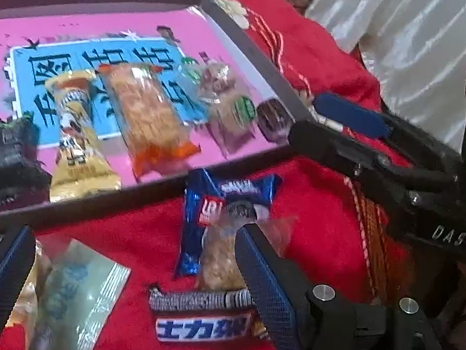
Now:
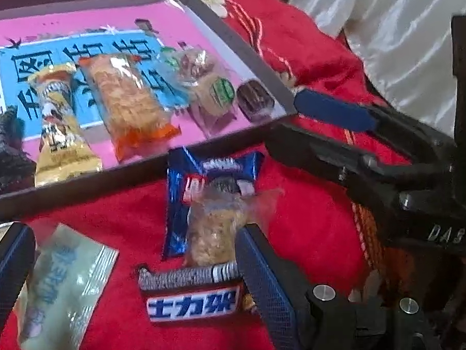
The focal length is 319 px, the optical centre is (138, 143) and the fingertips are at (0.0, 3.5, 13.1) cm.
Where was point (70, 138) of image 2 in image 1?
[89, 153]
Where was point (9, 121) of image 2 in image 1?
[24, 129]
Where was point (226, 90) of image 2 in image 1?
[247, 109]
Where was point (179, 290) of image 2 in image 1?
[190, 313]
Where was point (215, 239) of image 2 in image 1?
[229, 265]
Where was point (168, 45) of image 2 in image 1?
[189, 55]
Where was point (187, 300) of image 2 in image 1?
[197, 323]
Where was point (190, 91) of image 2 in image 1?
[211, 108]
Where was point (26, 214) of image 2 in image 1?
[38, 227]
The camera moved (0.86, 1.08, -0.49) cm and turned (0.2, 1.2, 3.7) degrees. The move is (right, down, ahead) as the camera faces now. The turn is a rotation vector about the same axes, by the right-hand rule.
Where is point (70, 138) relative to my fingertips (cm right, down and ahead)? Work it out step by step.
Match in image 1: (89, 153)
Lens distortion: small
Corrected for the turn = (89, 153) rotated by (-0.2, -1.2, -3.7) degrees = (83, 158)
Parallax in y = 158 − 138 = 20 px
Pixels from centre = 158 − 143 = 15 px
Depth = (focal length × move down − pixels from centre × move ahead) / parallax = (319 × 1.08 − 15 × (-0.49)) / 20 = (344.52 − (-7.35)) / 20 = 351.87 / 20 = 17.6 cm
Right of the camera = (x − centre x) × depth / focal length = (70 − 138) × 17.6 / 319 = -3.8 cm
Down from the camera = (y − centre y) × depth / focal length = (138 − 143) × 17.6 / 319 = -0.3 cm
Offset = (right, down, depth) − fingertips = (-3.8, -0.3, 17.6) − (0.0, 3.5, 13.1) = (-3.8, -3.8, 4.5) cm
Would closing now pinch that exact spot? no
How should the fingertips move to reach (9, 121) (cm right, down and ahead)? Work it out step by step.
Match in image 1: (24, 129)
Lens distortion: small
Corrected for the turn = (24, 129) rotated by (-0.2, -1.2, -3.7) degrees = (16, 138)
Parallax in y = 138 − 121 = 17 px
Pixels from centre = 138 − 143 = -5 px
Depth = (focal length × move down − pixels from centre × move ahead) / parallax = (319 × 1.08 − (-5) × (-0.49)) / 17 = (344.52 − 2.45) / 17 = 342.07 / 17 = 20.1 cm
Right of the camera ≈ -8.7 cm
Down from the camera ≈ -1.5 cm
Offset = (right, down, depth) − fingertips = (-8.7, -1.5, 20.1) − (0.0, 3.5, 13.1) = (-8.7, -5.0, 7.0) cm
Would closing now pinch that exact spot? no
